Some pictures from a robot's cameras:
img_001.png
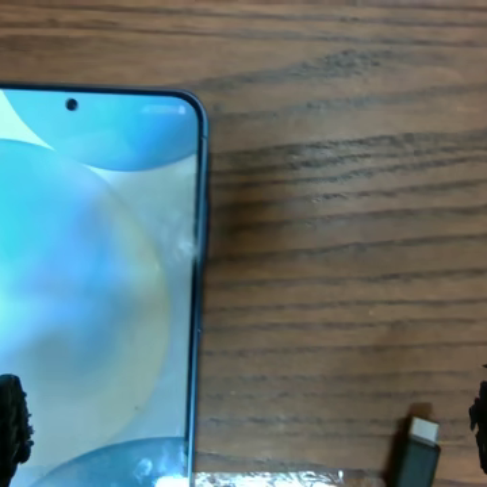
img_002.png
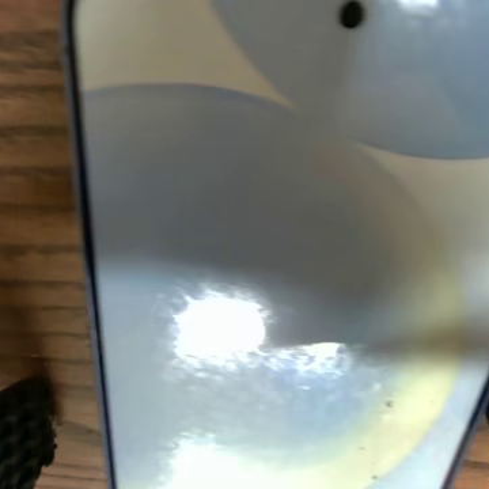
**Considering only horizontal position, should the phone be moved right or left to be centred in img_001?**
right

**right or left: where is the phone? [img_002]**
right

